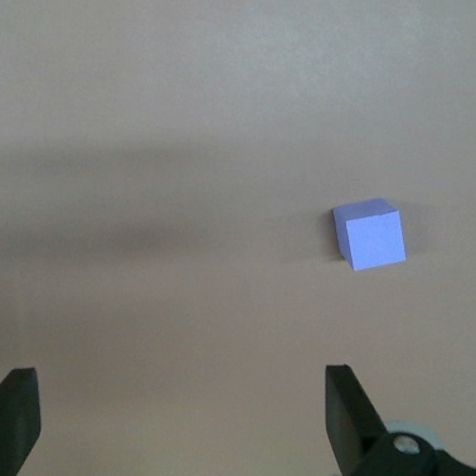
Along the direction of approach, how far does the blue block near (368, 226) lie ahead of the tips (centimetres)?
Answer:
The blue block near (368, 226) is 36.4 centimetres ahead.
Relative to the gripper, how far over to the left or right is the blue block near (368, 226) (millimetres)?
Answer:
Looks like 180 millimetres right.
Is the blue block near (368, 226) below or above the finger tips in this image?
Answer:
In the image, the blue block near (368, 226) is above the finger tips.
